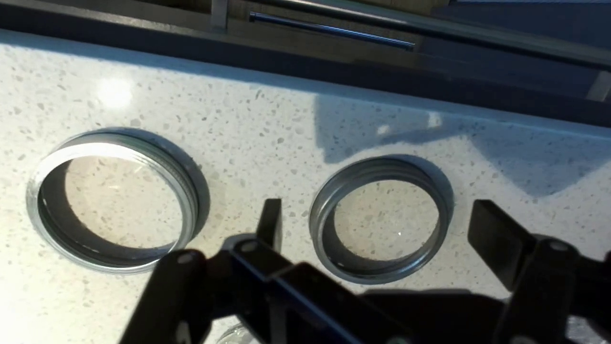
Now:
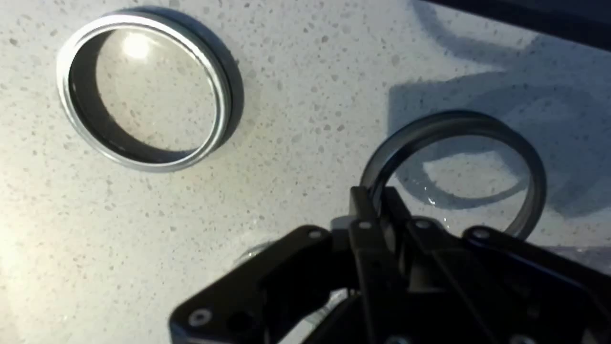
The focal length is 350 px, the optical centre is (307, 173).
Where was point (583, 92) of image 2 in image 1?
[526, 163]
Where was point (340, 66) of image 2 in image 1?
[298, 161]
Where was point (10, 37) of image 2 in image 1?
out of view
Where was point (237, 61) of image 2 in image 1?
[199, 166]
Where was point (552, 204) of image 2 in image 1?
hidden
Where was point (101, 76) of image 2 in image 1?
[70, 190]
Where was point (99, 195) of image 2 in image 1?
[77, 294]
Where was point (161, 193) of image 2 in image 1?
[138, 287]
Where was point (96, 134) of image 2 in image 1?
[69, 240]
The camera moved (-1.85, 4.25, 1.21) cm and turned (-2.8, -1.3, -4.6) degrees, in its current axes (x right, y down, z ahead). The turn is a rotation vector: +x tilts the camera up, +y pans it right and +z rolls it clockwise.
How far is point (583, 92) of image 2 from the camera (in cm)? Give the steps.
In image 1: (526, 163)
Lens distortion: small
Without the rotation = (526, 163) rotated by (2.8, 1.3, 4.6) degrees = (538, 164)
Disparity in y = 164 - 92 = 72 px
Pixels from centre = 164 - 173 = -9 px
Depth = (focal length * move down - pixels from centre * move ahead) / disparity = (350 * 4.25 - (-9) * 1.21) / 72 = (1487.5 - (-10.89)) / 72 = 1498.39 / 72 = 20.8 cm
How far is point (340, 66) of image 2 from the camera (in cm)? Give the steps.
In image 1: (298, 161)
Lens distortion: small
Without the rotation = (298, 161) rotated by (2.8, 1.3, 4.6) degrees = (308, 143)
Disparity in y = 143 - 66 = 77 px
Pixels from centre = 143 - 173 = -30 px
Depth = (focal length * move down - pixels from centre * move ahead) / disparity = (350 * 4.25 - (-30) * 1.21) / 77 = (1487.5 - (-36.3)) / 77 = 1523.8 / 77 = 19.8 cm
